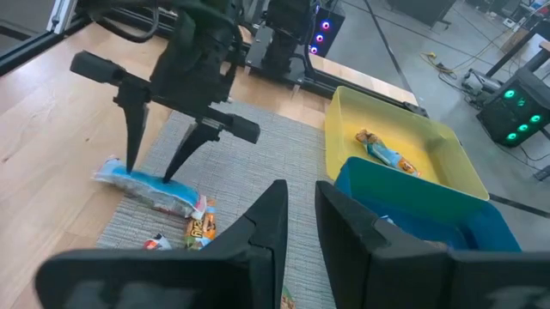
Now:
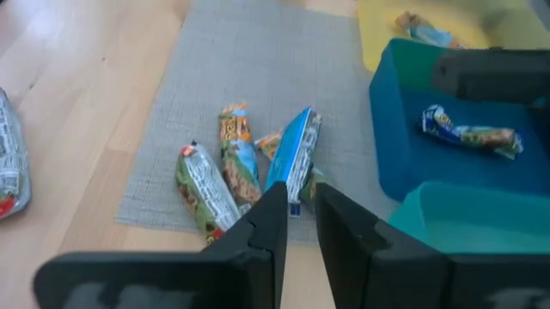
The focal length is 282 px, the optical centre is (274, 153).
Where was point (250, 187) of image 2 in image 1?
hidden
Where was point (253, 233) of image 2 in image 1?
on the gripper
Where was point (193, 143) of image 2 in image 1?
[158, 237]
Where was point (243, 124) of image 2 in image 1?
[210, 220]
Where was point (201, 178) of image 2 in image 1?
hidden
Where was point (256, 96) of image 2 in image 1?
[226, 192]
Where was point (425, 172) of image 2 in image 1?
hidden
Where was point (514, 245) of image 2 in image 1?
out of view
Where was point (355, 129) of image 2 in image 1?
[313, 233]
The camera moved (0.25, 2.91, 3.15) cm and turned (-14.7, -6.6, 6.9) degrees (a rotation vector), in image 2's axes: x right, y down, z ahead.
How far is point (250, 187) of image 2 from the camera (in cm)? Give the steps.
Same point in image 1: hidden, so can't triangulate
Depth by eye ≈ 25.3 cm
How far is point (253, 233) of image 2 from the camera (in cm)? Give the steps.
Same point in image 1: it moves with the camera, so can't triangulate
Depth by eye ≈ 6.7 cm
